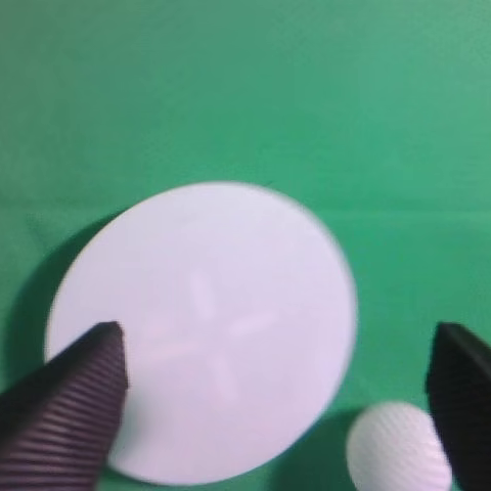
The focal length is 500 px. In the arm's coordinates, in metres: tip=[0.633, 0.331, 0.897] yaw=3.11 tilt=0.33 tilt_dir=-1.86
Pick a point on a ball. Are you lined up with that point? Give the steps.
Ball: pixel (391, 457)
Spot straight below the gripper: (260, 295)
Offset right in the image: about 0.052 m
Offset up in the image: about -0.063 m
Image right, in the arm's axes = (cos(yaw), sin(yaw)) = (cos(3.11), sin(3.11)) = (-1.000, 0.032)
Image up, in the arm's axes = (-sin(yaw), cos(yaw)) = (-0.032, -1.000)
Move = offset right * image right + offset up * image up = 0.052 * (-1.000, 0.032) + (-0.063) * (-0.032, -1.000) = (-0.050, 0.065) m
Goal = tip + move = (0.633, 0.331) + (-0.050, 0.065) = (0.583, 0.396) m
Length of the move = sqrt((-0.050)^2 + 0.065^2) = 0.082 m
Lined up (within 0.02 m)? 0.082 >= 0.02, so no
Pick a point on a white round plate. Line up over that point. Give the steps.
White round plate: pixel (225, 283)
Spot straight below the gripper: (260, 295)
Offset right in the image: about -0.014 m
Offset up in the image: about 0.006 m
Image right, in the arm's axes = (cos(yaw), sin(yaw)) = (cos(3.11), sin(3.11)) = (-1.000, 0.032)
Image up, in the arm's axes = (-sin(yaw), cos(yaw)) = (-0.032, -1.000)
Move = offset right * image right + offset up * image up = -0.014 * (-1.000, 0.032) + 0.006 * (-0.032, -1.000) = (0.014, -0.006) m
Goal = tip + move = (0.633, 0.331) + (0.014, -0.006) = (0.647, 0.325) m
Length of the move = sqrt(0.014^2 + (-0.006)^2) = 0.015 m
Lined up before moving (within 0.02 m)? 0.015 < 0.02, so yes
